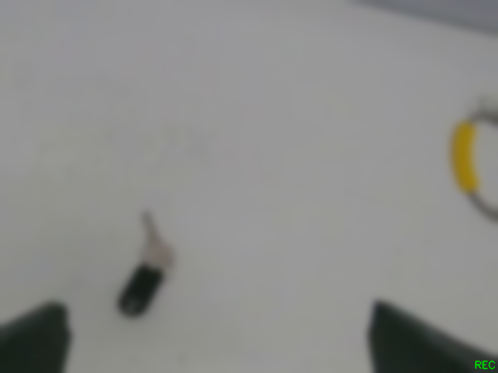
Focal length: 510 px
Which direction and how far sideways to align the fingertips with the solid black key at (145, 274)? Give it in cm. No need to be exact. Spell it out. left by six centimetres
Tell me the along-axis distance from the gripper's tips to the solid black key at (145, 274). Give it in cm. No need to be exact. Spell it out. fifteen centimetres
